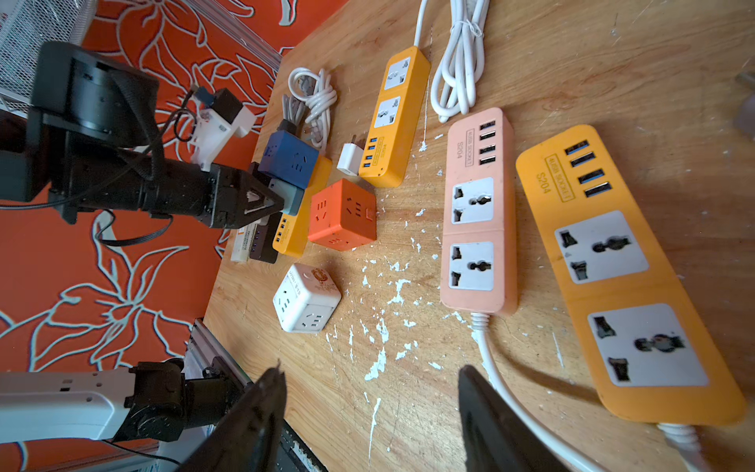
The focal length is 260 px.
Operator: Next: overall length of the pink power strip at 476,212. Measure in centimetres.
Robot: 15.8 cm.
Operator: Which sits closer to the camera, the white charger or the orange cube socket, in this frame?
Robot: The orange cube socket.
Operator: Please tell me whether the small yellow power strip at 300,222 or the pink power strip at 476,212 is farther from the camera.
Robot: The small yellow power strip.
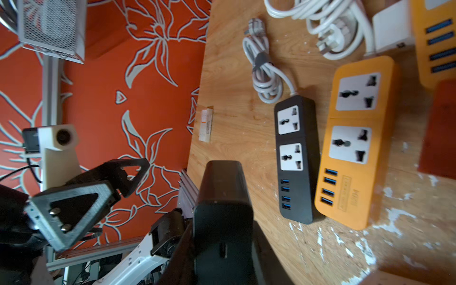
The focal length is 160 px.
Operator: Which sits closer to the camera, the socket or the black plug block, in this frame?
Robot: The black plug block.
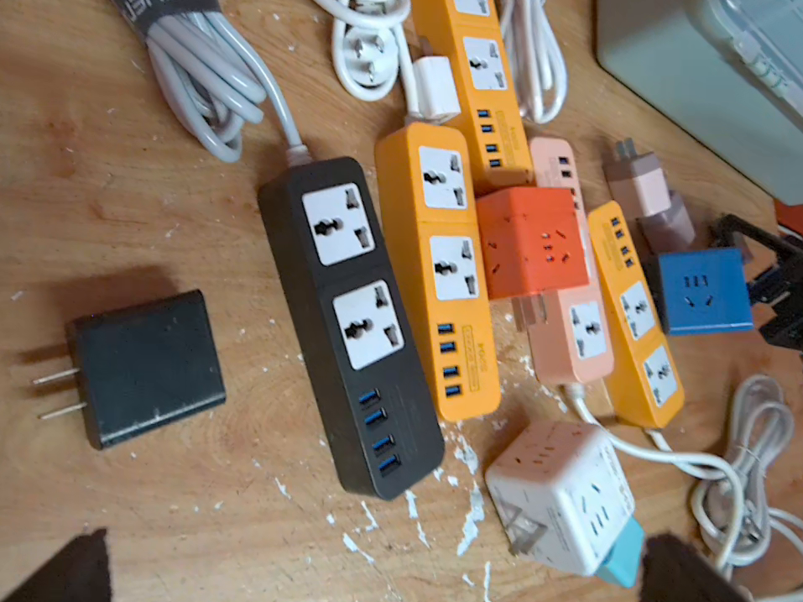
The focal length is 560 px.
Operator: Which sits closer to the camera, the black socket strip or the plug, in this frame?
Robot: The plug.
